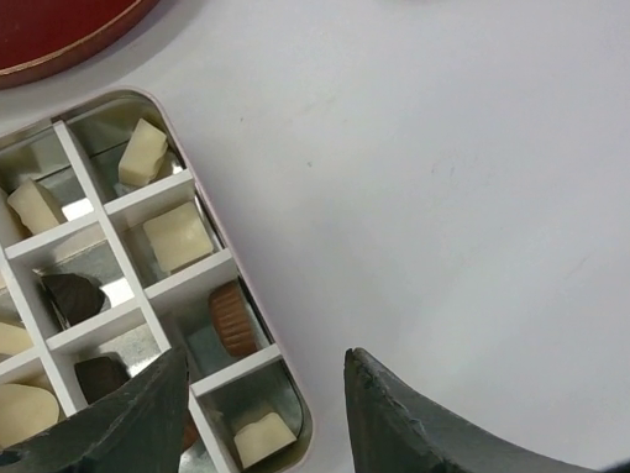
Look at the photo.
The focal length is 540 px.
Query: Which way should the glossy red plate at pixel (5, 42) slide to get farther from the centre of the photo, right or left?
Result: left
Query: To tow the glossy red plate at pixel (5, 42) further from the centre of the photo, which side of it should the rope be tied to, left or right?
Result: left
